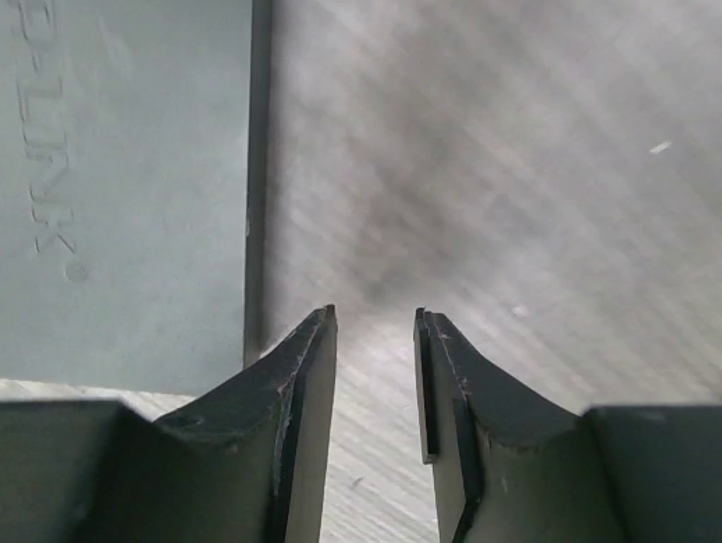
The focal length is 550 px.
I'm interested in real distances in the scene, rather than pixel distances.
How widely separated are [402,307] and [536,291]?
4.3 centimetres

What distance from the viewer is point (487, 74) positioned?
149 millimetres

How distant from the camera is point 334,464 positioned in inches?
7.97

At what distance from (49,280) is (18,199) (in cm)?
2.3

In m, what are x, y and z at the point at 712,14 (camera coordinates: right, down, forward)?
(0.095, -0.070, 0.140)

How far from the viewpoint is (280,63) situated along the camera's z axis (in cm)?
15.0

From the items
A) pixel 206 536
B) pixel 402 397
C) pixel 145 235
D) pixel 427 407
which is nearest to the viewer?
pixel 206 536

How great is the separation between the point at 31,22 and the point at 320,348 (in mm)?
99

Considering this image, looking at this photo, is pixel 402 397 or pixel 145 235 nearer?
pixel 145 235

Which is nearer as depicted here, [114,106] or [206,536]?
[206,536]

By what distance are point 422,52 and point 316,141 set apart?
0.039 metres

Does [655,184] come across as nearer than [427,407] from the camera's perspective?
No

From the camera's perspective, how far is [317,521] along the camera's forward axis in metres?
0.112

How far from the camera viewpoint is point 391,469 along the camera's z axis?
203 millimetres

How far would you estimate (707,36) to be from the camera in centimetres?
14.2

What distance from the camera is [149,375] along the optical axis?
0.161m

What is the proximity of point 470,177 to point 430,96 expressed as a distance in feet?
0.087

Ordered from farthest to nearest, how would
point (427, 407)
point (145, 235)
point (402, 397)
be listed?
point (402, 397) → point (145, 235) → point (427, 407)

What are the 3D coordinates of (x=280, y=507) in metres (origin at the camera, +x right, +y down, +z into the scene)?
(-0.011, 0.032, 0.075)

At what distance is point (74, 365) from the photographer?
160 millimetres

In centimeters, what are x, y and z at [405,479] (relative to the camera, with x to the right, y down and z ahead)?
(1.7, 7.8, 20.4)

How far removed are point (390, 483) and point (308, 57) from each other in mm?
151

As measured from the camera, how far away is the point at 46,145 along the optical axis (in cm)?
13.6
